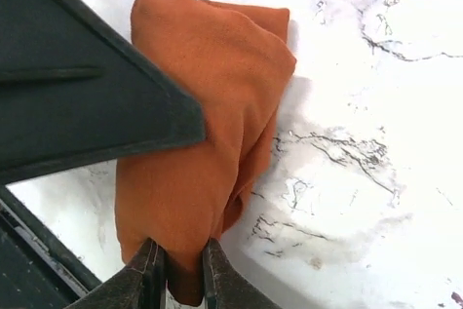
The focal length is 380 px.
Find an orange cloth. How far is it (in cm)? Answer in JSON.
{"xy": [224, 52], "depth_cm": 11.9}
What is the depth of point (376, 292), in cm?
13.1
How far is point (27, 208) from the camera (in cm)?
21.7
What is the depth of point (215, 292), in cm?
9.0
